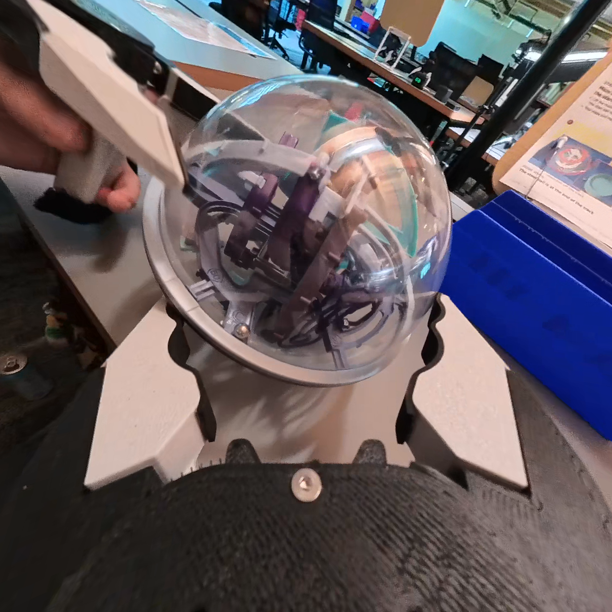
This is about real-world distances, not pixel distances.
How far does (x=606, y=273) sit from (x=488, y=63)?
3.992m

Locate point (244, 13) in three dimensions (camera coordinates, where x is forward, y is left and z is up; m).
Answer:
(2.590, 0.625, 2.950)

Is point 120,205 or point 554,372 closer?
point 120,205

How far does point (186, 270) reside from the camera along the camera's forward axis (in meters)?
0.101

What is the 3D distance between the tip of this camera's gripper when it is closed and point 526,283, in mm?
248

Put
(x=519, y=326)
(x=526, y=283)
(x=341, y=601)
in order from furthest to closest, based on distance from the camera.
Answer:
(x=519, y=326)
(x=526, y=283)
(x=341, y=601)

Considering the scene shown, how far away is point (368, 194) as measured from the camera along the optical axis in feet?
0.319

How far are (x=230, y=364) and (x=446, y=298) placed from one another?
13.8 centimetres

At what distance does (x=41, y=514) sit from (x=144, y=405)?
25mm

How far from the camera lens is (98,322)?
16.9cm

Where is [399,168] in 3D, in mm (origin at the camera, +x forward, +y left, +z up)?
(103, -38, 55)

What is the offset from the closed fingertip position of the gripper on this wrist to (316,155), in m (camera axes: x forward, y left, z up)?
(-0.058, -0.004, 0.041)

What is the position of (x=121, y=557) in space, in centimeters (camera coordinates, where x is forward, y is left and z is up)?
(4.1, 2.9, -4.0)

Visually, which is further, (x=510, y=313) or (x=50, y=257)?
(x=510, y=313)

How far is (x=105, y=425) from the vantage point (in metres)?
0.064

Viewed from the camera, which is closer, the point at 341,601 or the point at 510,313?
the point at 341,601

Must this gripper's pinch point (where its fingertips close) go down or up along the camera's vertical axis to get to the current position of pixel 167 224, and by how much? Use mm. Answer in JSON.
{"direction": "up", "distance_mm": 18}

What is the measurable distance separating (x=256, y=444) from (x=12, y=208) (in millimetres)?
1463

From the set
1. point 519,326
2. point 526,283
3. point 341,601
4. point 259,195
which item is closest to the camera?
point 341,601

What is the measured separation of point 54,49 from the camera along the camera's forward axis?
86 mm

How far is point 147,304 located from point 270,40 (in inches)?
231.25

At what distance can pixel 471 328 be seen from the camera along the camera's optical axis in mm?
97

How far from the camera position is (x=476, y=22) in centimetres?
425.6

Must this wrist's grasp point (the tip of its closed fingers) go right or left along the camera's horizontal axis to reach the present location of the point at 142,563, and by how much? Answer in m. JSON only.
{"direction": "left", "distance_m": 0.026}

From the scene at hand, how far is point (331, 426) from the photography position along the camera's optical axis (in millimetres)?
177

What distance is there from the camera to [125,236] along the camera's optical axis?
0.210 metres

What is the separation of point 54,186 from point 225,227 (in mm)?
105
